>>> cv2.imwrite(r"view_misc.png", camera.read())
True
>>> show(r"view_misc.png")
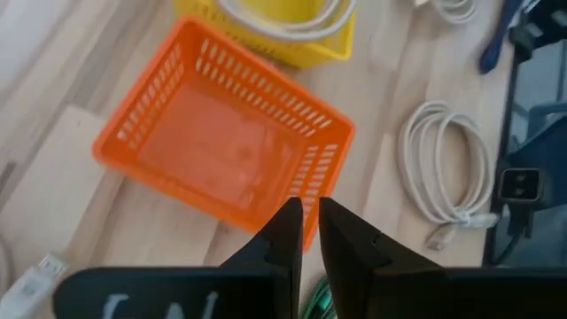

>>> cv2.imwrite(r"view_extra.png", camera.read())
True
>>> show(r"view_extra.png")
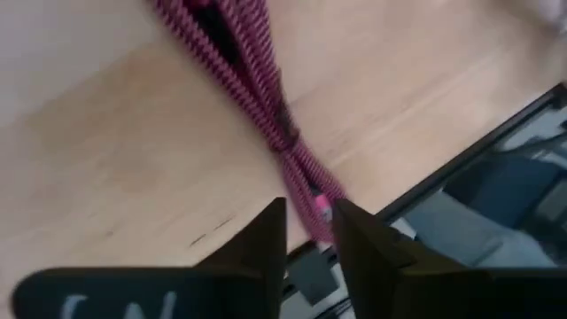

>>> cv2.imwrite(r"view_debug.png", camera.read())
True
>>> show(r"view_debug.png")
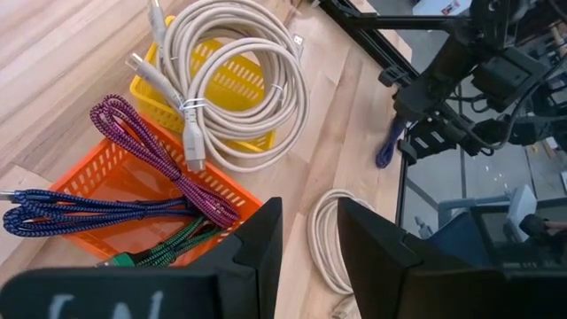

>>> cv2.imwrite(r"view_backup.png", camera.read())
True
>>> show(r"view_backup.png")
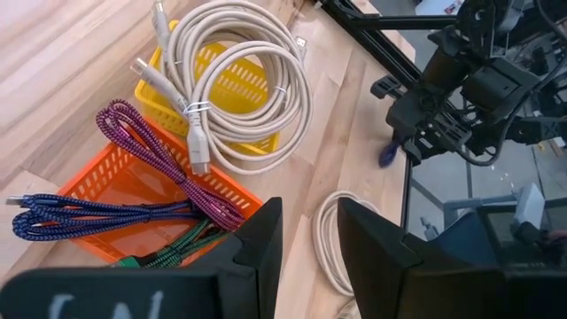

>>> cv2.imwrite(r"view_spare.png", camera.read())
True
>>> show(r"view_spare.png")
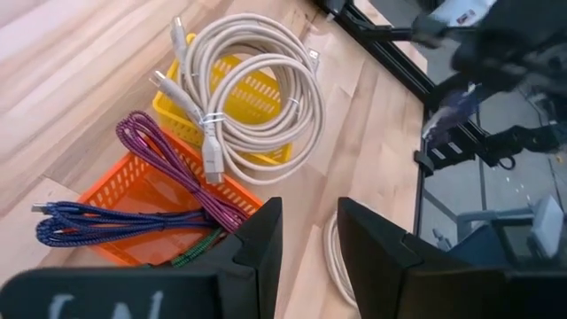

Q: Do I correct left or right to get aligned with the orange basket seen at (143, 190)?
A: Left.
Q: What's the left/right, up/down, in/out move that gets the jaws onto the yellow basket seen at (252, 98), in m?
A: Left by 0.055 meters / up by 0.004 meters / forward by 0.294 meters.
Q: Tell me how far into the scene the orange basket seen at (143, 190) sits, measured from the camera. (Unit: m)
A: 0.288 meters.
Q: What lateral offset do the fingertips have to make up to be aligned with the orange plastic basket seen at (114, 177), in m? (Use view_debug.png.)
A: Left by 0.176 meters.
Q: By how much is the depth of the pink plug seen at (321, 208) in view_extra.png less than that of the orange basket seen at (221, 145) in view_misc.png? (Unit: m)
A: 0.091 meters.
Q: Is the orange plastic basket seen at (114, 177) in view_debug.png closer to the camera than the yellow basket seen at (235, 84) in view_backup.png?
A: Yes.
